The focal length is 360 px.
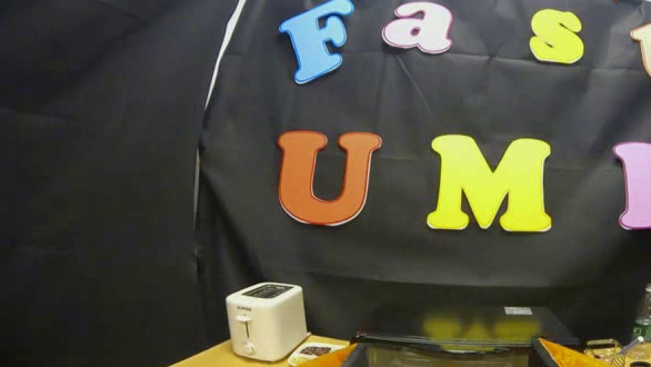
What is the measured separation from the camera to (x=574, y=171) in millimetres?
801

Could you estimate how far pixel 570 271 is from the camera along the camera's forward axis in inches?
29.43

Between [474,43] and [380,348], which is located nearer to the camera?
[380,348]

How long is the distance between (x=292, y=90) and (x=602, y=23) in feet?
3.688

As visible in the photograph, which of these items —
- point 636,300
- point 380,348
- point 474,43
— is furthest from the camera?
point 474,43

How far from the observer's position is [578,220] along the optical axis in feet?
2.523

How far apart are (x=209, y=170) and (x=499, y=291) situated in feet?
3.208

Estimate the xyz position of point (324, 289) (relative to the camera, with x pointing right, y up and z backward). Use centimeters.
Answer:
(-1.6, -33.4, -96.8)

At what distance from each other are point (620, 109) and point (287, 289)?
111.7cm

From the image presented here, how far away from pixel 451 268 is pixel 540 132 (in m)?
0.508

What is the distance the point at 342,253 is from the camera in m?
0.972

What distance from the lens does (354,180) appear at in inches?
39.52

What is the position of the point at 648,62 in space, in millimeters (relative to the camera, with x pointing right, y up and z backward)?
(1030, 504, -760)

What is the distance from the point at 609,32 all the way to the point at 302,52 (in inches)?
42.67

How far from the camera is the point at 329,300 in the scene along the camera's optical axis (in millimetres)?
957

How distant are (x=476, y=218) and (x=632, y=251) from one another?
19.00 inches

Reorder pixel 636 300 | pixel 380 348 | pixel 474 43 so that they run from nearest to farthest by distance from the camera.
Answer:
1. pixel 380 348
2. pixel 636 300
3. pixel 474 43

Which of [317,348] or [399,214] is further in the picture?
[399,214]

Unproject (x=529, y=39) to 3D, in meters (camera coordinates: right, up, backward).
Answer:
(0.615, 0.551, -0.925)

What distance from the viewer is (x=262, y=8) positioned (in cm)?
127.6

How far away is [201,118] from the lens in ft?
3.733

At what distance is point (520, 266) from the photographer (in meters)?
0.802

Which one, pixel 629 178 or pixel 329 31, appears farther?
pixel 329 31
